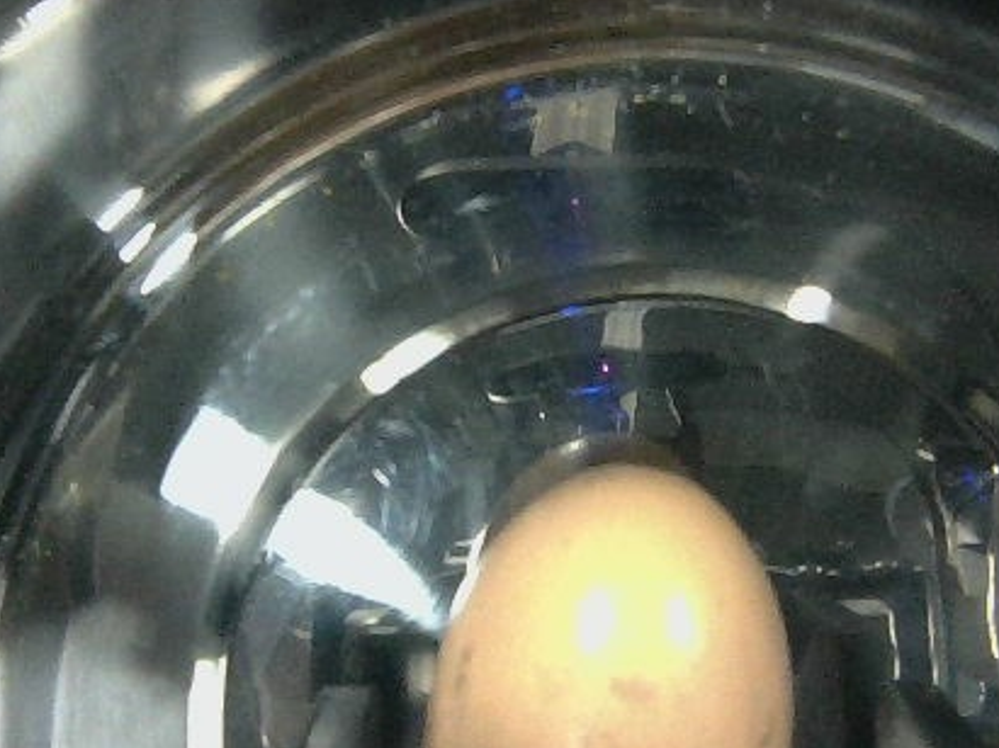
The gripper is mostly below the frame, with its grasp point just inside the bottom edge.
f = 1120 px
> What's the left-right and up-down distance between where the gripper is pointing and the egg near (x=613, y=703)? In centimeters, please.
Left by 0.4 cm; up by 2.2 cm.
> What is the distance between the camera and the egg near (x=613, y=703)? In centimeters, please.
Roughly 12.0 cm.
